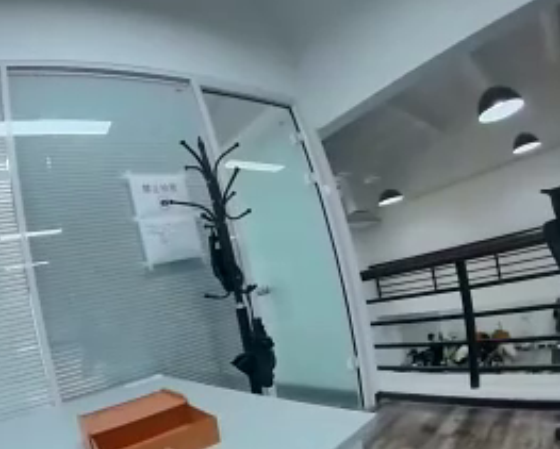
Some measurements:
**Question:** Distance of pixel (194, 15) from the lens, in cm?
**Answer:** 228.8 centimetres.

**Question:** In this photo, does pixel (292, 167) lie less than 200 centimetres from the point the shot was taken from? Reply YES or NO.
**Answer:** NO.

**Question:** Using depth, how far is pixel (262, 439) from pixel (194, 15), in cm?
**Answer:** 269.6 centimetres.

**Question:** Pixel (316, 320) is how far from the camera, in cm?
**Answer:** 247.8 centimetres.

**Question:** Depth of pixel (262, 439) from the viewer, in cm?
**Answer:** 55.2 centimetres.

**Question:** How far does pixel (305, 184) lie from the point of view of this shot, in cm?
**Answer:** 255.1 centimetres.

